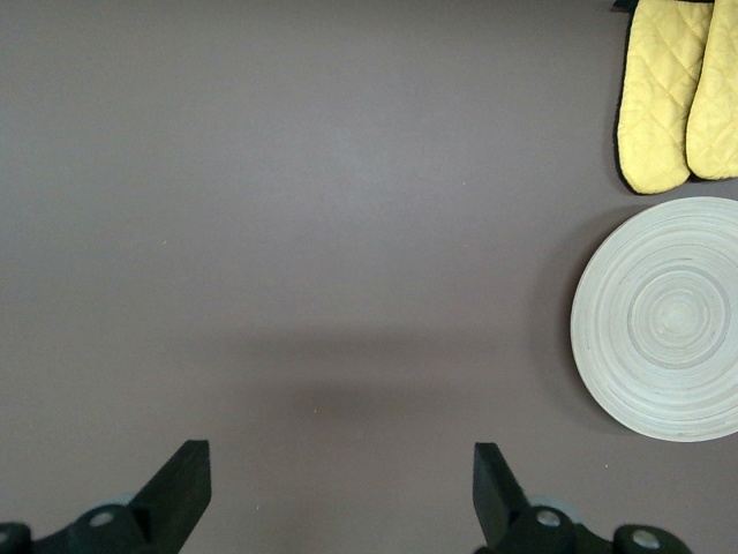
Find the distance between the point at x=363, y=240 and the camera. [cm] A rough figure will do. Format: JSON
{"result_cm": 55}
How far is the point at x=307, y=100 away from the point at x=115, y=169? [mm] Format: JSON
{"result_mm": 246}
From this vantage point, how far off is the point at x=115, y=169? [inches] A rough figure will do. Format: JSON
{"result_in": 21}
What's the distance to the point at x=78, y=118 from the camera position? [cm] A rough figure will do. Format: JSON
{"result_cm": 53}
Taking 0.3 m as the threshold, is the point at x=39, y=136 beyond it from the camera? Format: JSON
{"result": true}
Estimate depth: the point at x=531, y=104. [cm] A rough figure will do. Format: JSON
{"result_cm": 54}
